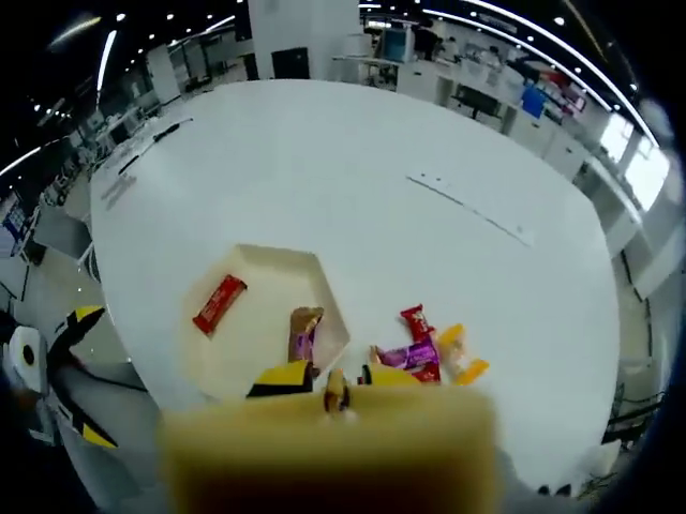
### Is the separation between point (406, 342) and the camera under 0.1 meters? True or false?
false

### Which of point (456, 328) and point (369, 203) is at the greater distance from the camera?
point (369, 203)

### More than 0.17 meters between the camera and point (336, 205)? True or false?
true

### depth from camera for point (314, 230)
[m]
approximately 0.333 meters

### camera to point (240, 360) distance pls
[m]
approximately 0.230 meters

